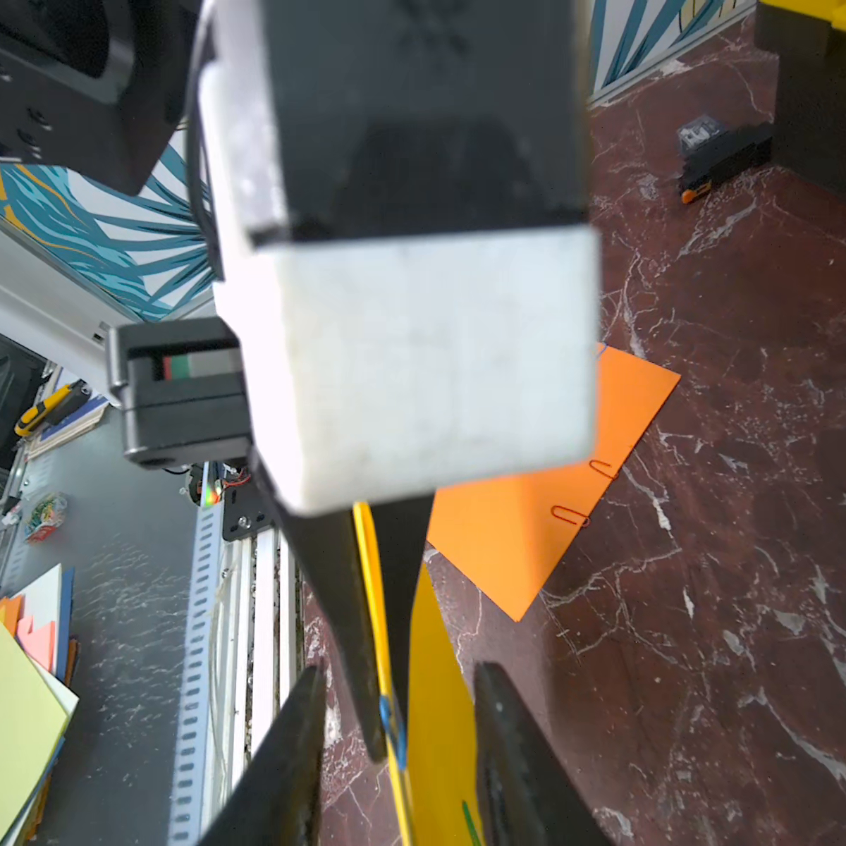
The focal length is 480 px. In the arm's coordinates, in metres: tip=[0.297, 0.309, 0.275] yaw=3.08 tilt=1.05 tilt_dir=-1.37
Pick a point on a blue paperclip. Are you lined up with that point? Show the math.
Blue paperclip: pixel (390, 720)
Where the gripper would land if it went straight down: (571, 708)
Gap right in the image: about -0.014 m
Gap up in the image: about -0.006 m
Image right, in the arm's axes = (cos(yaw), sin(yaw)) = (cos(3.08), sin(3.08)) = (-0.998, 0.062)
Image up, in the arm's axes = (-sin(yaw), cos(yaw)) = (-0.062, -0.998)
Move = gap right * image right + gap up * image up = -0.014 * (-0.998, 0.062) + (-0.006) * (-0.062, -0.998) = (0.014, 0.005) m
New position = tip + move = (0.297, 0.309) + (0.014, 0.005) = (0.311, 0.314) m
Distance to move = sqrt(0.014^2 + 0.005^2) = 0.015 m
Lined up (within 0.02 m)? 0.015 < 0.02, so yes
